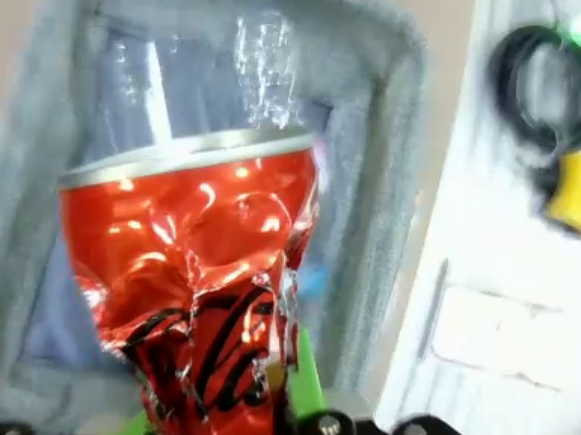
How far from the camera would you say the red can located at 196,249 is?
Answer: The red can located at 196,249 sits about 10.8 centimetres away.
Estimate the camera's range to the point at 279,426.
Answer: About 11.4 centimetres.
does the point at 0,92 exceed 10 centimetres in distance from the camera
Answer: yep
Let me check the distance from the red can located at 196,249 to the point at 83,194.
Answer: It's about 2.7 centimetres.
